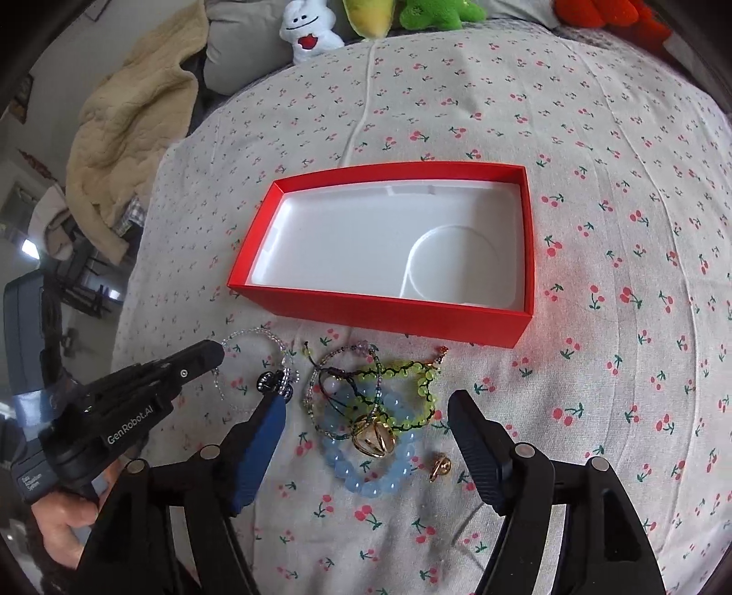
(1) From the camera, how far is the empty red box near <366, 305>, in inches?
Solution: Depth: 5.4 in.
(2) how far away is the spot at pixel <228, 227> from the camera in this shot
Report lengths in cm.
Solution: I'd estimate 28.1 cm.
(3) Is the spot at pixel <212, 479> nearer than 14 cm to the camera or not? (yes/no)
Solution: Yes.
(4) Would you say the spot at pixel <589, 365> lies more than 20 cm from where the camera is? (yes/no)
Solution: No.
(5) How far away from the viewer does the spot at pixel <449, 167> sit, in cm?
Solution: It's 14.2 cm away.
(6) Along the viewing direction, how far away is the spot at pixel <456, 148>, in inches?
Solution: About 7.7 in from the camera.
